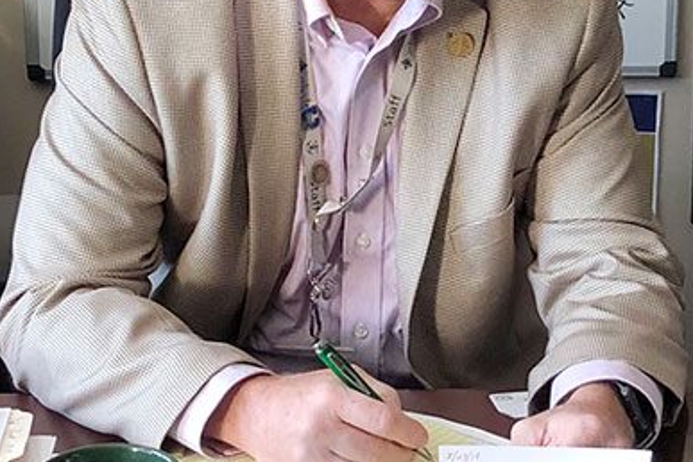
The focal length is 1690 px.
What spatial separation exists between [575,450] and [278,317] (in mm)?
779

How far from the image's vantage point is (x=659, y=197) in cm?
276

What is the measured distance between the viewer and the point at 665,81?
2685 millimetres

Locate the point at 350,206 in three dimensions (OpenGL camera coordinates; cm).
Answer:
(0, 2, -163)

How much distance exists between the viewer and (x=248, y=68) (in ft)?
5.18

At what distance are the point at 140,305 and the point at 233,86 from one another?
23cm

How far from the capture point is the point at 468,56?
1604mm

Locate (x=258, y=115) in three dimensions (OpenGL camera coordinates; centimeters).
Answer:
(-8, 11, -158)

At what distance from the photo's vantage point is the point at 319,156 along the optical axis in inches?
63.7

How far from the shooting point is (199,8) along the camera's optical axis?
60.9 inches

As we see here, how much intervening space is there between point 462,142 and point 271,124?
0.60 ft

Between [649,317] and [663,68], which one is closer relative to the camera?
[649,317]

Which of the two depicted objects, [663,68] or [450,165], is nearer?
[450,165]

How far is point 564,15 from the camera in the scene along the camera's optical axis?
1.63 metres

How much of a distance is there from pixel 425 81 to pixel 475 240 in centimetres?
16

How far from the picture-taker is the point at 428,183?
1.60 m

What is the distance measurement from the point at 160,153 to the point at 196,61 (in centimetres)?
9

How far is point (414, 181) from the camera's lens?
1599 millimetres

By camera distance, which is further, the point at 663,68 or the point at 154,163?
the point at 663,68

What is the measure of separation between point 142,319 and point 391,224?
1.05 ft

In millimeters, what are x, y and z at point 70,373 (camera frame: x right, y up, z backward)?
(-220, -113, -1375)
